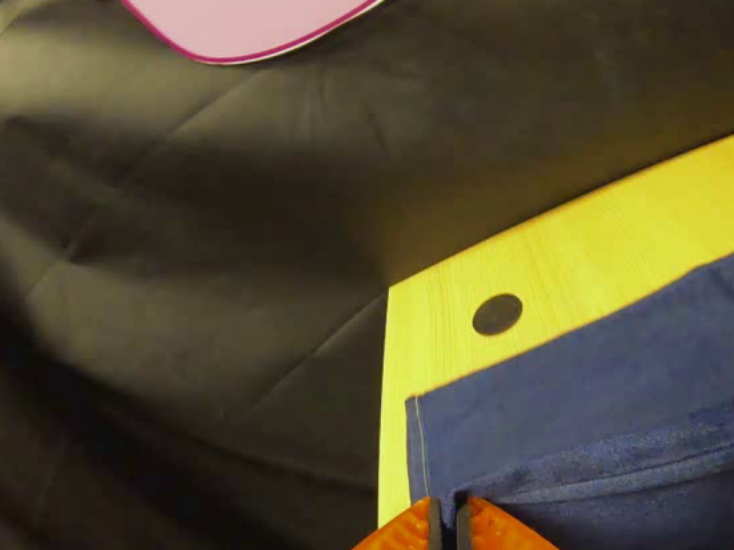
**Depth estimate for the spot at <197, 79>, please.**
14.4 inches

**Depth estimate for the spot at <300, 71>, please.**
14.2 inches

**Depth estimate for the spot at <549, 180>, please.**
16.7 inches

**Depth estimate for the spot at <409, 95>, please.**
14.5 inches

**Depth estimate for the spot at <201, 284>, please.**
20.5 inches

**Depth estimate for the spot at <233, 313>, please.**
21.5 inches

